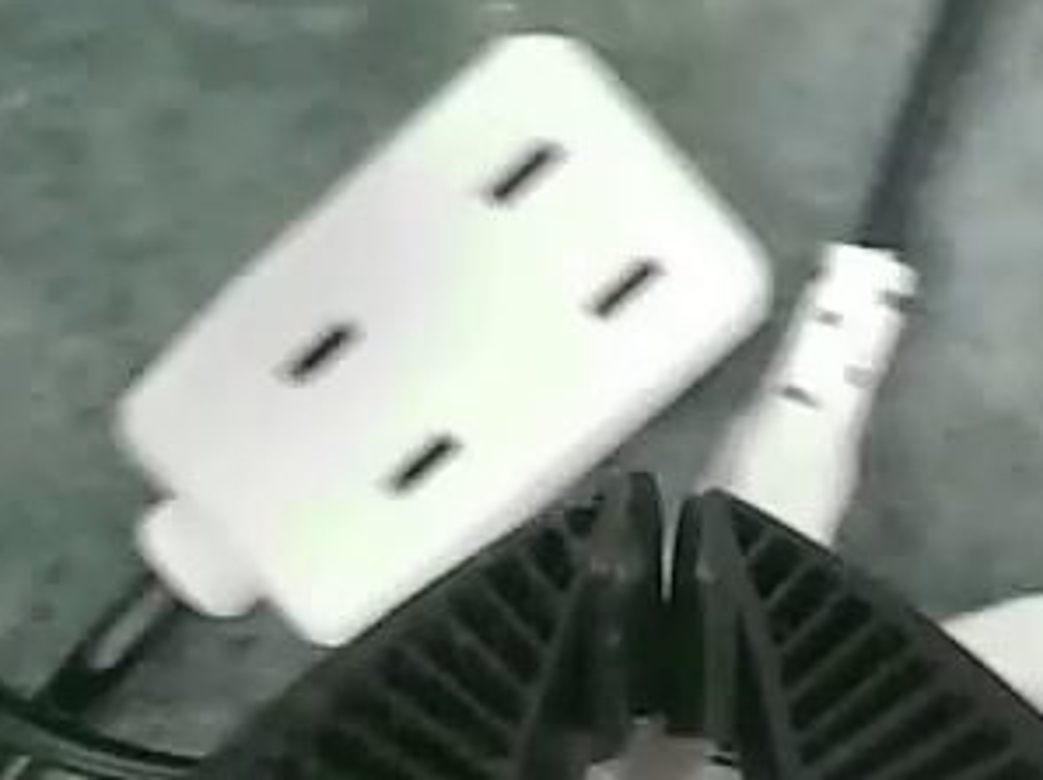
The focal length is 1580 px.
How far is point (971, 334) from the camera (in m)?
0.153
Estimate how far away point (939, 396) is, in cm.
15.4
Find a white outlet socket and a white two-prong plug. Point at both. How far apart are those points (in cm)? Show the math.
White outlet socket: pixel (449, 327), depth: about 13.6 cm
White two-prong plug: pixel (803, 386), depth: about 15.0 cm
Difference in the image plane: about 3.1 cm
Depth difference = 15.0 - 13.6 = 1.4 cm
Distance = sqrt(difference in the image plane^2 + depth difference^2) = sqrt(3.1^2 + 1.4^2) = 3.4 cm
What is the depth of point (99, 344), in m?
0.153
